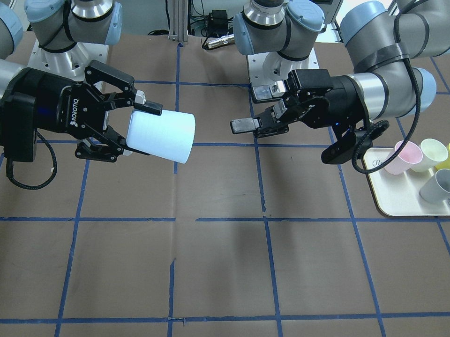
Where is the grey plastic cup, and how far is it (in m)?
(444, 182), 0.887 m
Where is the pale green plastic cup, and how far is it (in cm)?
(433, 152), 93.2 cm
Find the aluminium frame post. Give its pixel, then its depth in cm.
(178, 9), 109.4 cm
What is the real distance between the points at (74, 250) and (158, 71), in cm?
63.7
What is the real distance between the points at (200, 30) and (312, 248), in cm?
181.9
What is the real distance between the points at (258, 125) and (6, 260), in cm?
67.7
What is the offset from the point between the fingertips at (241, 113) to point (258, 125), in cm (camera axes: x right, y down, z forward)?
3.3, 1.0, 5.3
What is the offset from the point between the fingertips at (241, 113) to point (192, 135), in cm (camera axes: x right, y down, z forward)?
-6.9, 3.4, -1.8
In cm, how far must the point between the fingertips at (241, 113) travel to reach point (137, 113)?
14.4
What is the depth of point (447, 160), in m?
0.911
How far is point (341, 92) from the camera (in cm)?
46.1
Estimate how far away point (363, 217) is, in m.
0.875
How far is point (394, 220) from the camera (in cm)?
87.9
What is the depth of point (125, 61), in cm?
113.7
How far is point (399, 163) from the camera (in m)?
0.890
